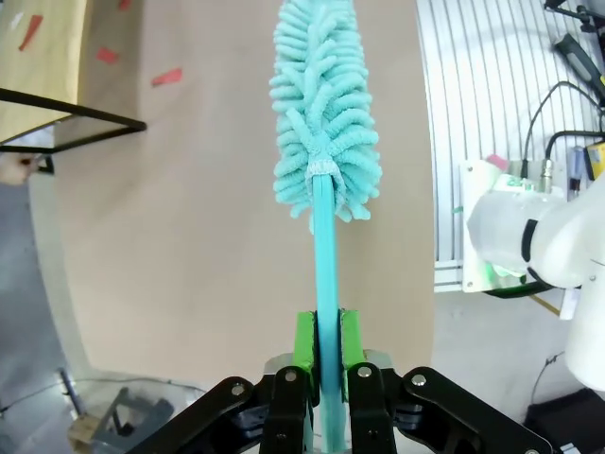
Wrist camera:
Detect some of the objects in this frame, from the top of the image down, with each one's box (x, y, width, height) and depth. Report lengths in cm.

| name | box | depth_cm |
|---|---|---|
| red tape piece | [96, 47, 23, 17] | 43.5 |
| red tape piece | [151, 68, 31, 19] | 43.4 |
| red tape piece | [485, 154, 24, 18] | 54.2 |
| wooden block | [67, 414, 33, 40] | 147.7 |

